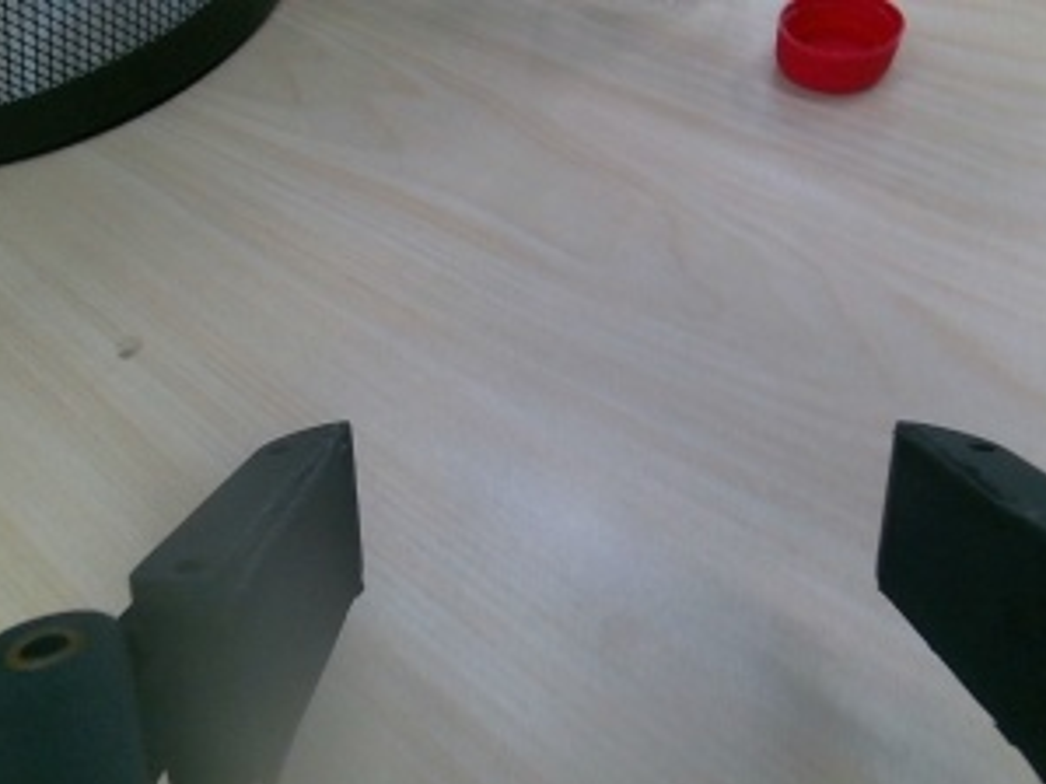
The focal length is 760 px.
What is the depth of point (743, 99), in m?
0.209
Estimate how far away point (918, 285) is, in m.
0.169
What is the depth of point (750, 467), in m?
0.149
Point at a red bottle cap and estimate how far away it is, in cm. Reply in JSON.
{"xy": [837, 43], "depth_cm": 21.6}
